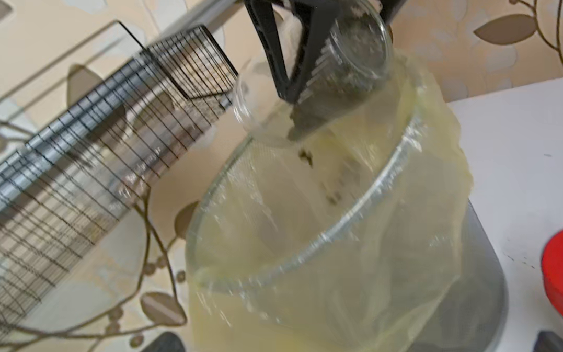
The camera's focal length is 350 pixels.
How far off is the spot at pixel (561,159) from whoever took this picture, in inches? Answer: ~16.4 in.
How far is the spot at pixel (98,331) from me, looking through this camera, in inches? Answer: ~20.6 in.
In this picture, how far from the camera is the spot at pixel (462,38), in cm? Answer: ~62.7 cm.
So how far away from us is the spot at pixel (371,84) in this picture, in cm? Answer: ~23.6 cm.
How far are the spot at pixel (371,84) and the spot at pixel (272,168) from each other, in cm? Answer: ~23.0 cm.
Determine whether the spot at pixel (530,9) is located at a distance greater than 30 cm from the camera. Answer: Yes.
